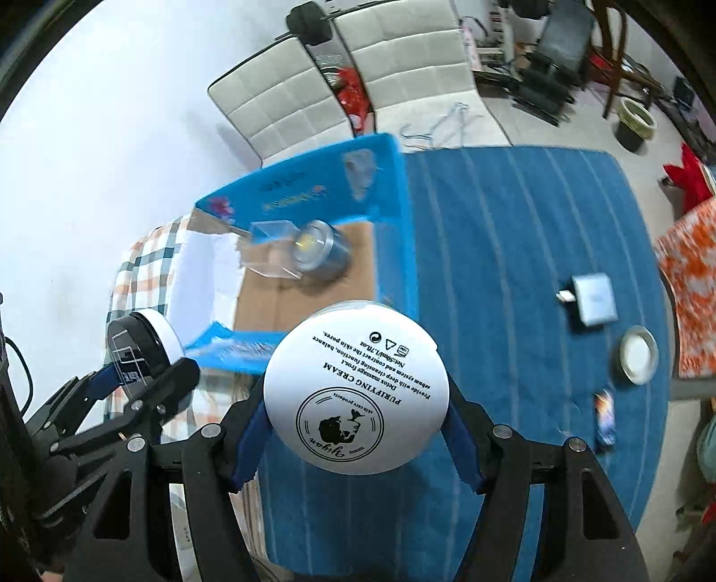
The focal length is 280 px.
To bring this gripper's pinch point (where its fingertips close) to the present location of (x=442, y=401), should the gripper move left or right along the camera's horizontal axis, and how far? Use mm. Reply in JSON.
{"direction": "right", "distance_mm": 31}

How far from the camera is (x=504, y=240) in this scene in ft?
0.912

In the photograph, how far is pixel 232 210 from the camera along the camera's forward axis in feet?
1.210

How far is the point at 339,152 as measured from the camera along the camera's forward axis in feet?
0.917

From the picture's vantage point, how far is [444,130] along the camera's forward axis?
0.671 metres

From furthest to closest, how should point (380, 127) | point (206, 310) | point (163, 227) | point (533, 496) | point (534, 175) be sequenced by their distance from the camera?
1. point (380, 127)
2. point (163, 227)
3. point (206, 310)
4. point (534, 175)
5. point (533, 496)

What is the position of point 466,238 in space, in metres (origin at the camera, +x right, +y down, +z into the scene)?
(0.135, -0.075, 0.296)

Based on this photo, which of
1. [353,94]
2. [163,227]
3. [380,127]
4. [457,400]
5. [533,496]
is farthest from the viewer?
[353,94]

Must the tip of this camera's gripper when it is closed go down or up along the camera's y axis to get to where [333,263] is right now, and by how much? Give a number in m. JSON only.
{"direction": "up", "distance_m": 0.083}

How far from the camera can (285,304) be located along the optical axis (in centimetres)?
36.4

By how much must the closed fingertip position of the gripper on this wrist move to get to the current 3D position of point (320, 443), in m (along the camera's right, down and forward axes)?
(-0.013, 0.016, -0.037)

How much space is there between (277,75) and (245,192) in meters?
0.669

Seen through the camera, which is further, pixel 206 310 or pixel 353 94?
pixel 353 94

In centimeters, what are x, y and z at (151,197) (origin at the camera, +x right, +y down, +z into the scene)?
(-63.0, -32.9, 64.2)

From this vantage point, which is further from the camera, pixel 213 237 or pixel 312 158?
pixel 213 237

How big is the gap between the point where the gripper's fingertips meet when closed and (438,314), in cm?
18.6

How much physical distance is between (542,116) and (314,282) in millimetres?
1548

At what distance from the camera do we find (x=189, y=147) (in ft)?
2.464

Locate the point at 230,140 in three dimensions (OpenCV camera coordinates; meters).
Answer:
(-0.522, -0.694, 0.941)

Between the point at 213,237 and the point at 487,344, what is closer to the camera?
the point at 487,344

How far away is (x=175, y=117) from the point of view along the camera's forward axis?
25.99 inches

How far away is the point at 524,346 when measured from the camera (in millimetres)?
247

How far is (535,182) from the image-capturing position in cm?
27.4

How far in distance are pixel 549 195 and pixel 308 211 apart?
33.0 centimetres

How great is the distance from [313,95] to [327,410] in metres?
0.982

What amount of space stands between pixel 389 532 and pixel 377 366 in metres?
0.291

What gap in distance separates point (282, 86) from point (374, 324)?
0.969m
